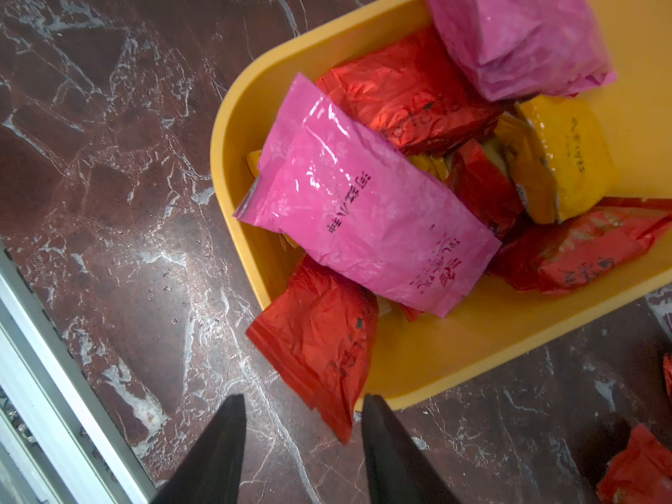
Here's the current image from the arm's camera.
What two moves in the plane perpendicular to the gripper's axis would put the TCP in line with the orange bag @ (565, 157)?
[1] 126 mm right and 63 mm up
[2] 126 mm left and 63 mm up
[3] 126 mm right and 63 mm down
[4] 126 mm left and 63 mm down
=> 1
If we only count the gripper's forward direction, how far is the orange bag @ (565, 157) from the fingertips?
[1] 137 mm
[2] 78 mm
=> 2
